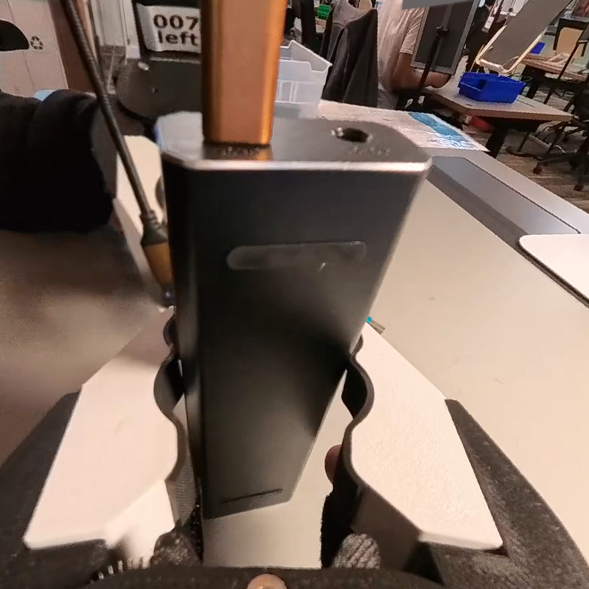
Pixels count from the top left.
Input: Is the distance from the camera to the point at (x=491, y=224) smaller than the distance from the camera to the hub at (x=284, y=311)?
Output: No
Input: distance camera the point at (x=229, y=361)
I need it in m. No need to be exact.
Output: The point at (x=229, y=361) sits about 0.09 meters away.
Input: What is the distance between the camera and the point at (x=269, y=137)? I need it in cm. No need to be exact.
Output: The point at (x=269, y=137) sits about 7 centimeters away.
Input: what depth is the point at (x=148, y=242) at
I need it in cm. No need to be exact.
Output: Maybe 18 centimeters.
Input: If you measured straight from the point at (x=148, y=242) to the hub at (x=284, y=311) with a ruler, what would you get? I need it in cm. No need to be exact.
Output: About 12 centimeters apart.
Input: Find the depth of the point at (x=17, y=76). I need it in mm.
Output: Approximately 3122 millimeters.
